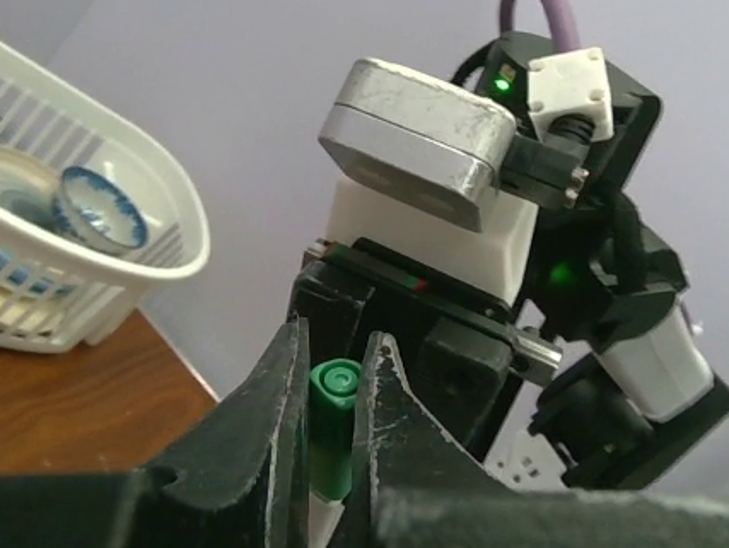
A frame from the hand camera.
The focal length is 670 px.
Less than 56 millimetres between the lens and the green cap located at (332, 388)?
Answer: No.
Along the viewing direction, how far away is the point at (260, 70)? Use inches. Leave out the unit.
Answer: 34.1
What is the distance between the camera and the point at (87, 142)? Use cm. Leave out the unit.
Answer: 83.6
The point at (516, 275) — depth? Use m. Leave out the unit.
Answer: 0.181
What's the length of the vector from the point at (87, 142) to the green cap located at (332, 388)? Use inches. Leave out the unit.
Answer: 32.2
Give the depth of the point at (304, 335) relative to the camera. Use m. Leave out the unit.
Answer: 0.139
